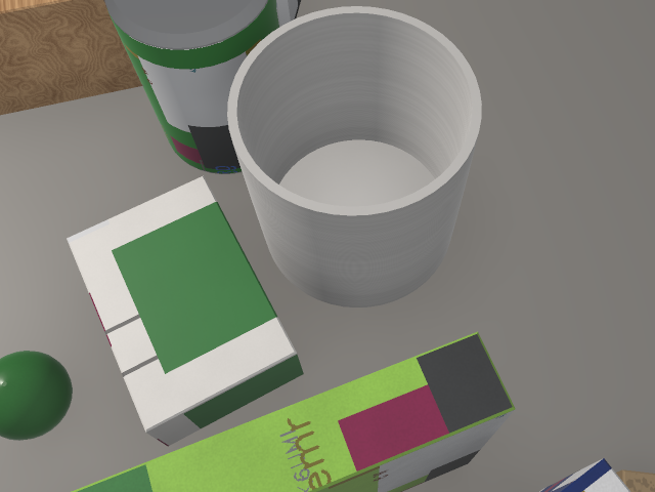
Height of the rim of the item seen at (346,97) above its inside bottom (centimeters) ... 9.7 cm
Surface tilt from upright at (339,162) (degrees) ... 90 degrees
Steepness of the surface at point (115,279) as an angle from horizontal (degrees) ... 0 degrees
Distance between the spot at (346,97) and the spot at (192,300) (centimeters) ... 12.8 cm
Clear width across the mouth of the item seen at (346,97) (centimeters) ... 9.5 cm
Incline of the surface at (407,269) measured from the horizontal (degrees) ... 89 degrees
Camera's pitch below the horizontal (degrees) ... 65 degrees
